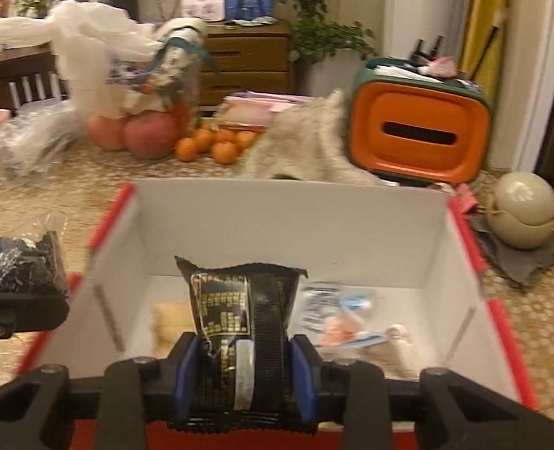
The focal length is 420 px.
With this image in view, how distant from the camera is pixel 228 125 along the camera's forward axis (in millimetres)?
629

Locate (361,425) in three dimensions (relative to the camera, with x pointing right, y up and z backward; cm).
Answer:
(1.5, -3.5, -6.7)

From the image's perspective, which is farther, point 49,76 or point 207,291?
point 49,76

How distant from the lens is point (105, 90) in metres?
0.530

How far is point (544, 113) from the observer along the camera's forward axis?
1.268m

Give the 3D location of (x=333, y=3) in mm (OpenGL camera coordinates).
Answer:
(252, 948, -1619)

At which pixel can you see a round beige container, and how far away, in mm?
(524, 208), 410 mm

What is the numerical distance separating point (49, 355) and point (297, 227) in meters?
0.223

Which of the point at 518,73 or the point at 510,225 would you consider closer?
the point at 510,225

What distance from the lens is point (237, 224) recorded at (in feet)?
1.186

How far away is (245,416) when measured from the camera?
0.119 m

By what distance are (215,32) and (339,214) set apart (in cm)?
145.4

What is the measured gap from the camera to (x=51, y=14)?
43.8 cm

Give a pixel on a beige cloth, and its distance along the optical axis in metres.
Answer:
[306,151], 0.573 metres

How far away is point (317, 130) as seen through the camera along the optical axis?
572mm

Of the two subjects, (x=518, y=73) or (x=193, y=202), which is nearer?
(x=193, y=202)

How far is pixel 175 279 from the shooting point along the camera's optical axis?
39.6 cm

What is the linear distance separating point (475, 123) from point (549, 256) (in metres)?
0.186

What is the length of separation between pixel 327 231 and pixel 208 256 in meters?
0.111
